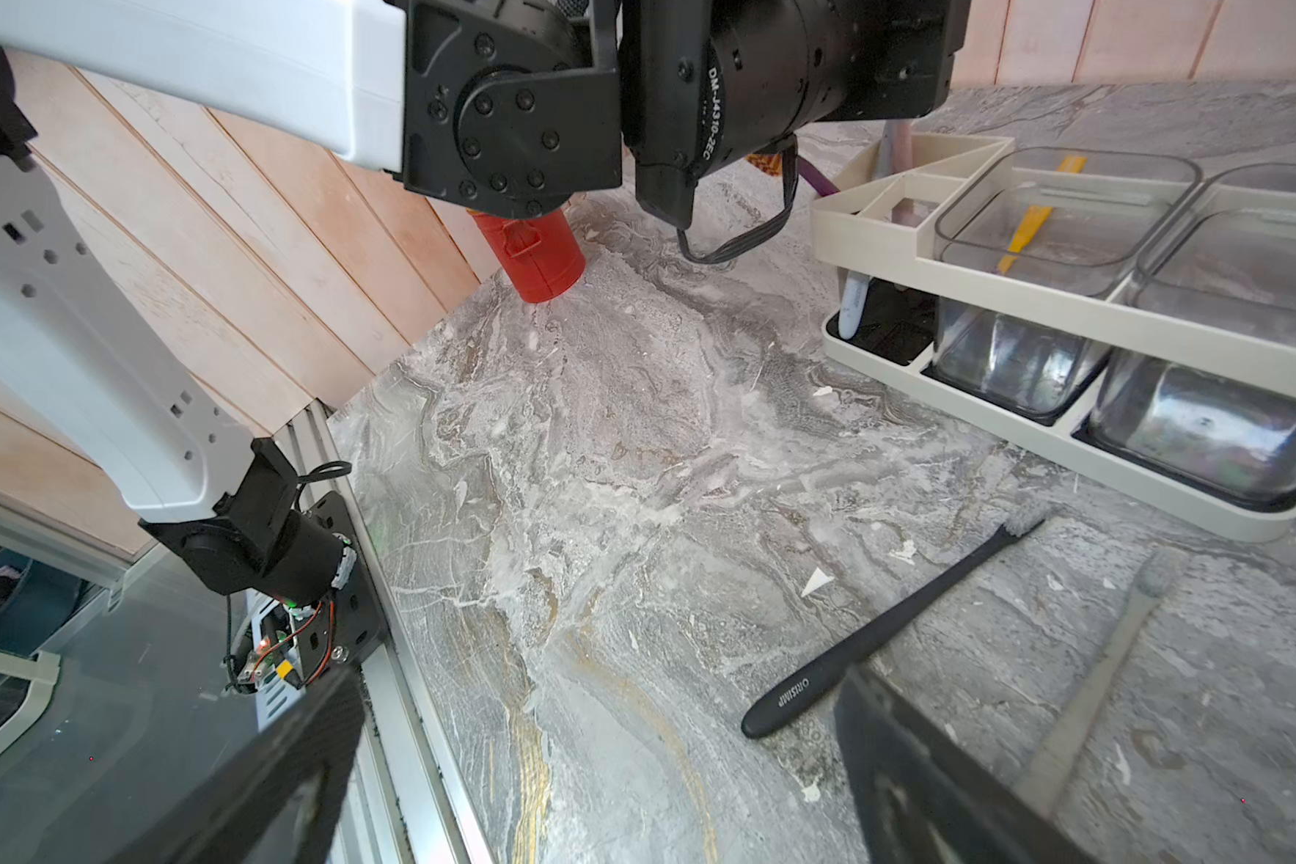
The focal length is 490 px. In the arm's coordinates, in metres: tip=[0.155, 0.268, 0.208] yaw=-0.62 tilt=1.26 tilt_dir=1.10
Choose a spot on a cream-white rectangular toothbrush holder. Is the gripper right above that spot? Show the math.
Cream-white rectangular toothbrush holder: at (867, 240)
Going straight down, the gripper lands at: (780, 833)
Error right in the image ≈ 0.122 m
Error up in the image ≈ 0.231 m
Image right, in the arm's axes = (cos(yaw), sin(yaw)) = (cos(-0.62), sin(-0.62)) = (0.814, -0.581)
Image up, in the arm's axes = (-sin(yaw), cos(yaw)) = (0.581, 0.814)
Move = error right × image right + error up × image up = 0.122 × (0.814, -0.581) + 0.231 × (0.581, 0.814) = (0.234, 0.117) m
Target = tip + move = (0.155, 0.268) + (0.234, 0.117) = (0.389, 0.385) m
Distance to move = √(0.234² + 0.117²) = 0.262 m
Lined up (within 0.02 m)? 0.262 ≥ 0.02, so no
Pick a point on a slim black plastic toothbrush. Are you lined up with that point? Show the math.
Slim black plastic toothbrush: at (887, 628)
Going straight down, the gripper lands at: (780, 833)
Error right in the image ≈ 0.072 m
Error up in the image ≈ 0.073 m
Image right, in the arm's axes = (cos(yaw), sin(yaw)) = (cos(-0.62), sin(-0.62)) = (0.814, -0.581)
Image up, in the arm's axes = (-sin(yaw), cos(yaw)) = (0.581, 0.814)
Move = error right × image right + error up × image up = 0.072 × (0.814, -0.581) + 0.073 × (0.581, 0.814) = (0.101, 0.018) m
Target = tip + move = (0.155, 0.268) + (0.101, 0.018) = (0.256, 0.286) m
Distance to move = √(0.101² + 0.018²) = 0.103 m
Lined up (within 0.02 m)? 0.103 ≥ 0.02, so no
